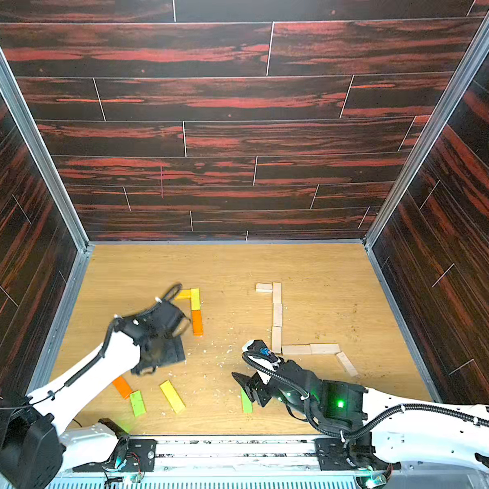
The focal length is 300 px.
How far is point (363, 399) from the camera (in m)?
0.53
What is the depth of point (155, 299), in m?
0.67
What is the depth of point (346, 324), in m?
0.98
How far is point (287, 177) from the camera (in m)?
0.99
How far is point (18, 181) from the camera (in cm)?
86.3
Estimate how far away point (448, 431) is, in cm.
45.5
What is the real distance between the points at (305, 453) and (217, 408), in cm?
24.8
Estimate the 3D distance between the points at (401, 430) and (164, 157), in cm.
90.9
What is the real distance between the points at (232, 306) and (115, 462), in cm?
56.0
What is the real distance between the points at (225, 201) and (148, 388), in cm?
67.3
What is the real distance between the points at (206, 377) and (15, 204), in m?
0.74
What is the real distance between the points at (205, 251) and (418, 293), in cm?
75.1
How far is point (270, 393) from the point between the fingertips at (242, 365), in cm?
11.7
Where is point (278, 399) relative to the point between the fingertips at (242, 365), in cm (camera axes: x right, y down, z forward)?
6.3, 3.2, -12.1
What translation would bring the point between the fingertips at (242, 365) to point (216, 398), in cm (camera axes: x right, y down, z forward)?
-6.4, 12.5, 10.2
